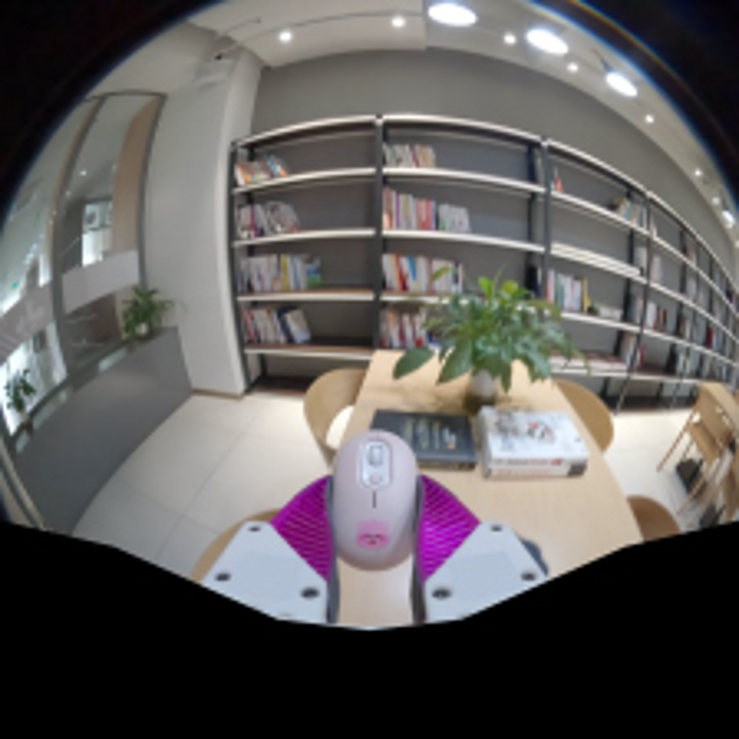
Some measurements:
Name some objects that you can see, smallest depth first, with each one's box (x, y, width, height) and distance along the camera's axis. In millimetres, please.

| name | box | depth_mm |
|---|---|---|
| wooden chair | [191, 508, 89, 73] | 372 |
| white book | [478, 406, 113, 72] | 574 |
| black book | [373, 409, 102, 59] | 632 |
| green potted plant | [393, 277, 194, 135] | 653 |
| wooden chair | [554, 379, 60, 73] | 793 |
| wooden chair | [304, 370, 62, 95] | 1008 |
| green potted plant | [122, 287, 50, 53] | 1763 |
| white book | [284, 310, 26, 33] | 2202 |

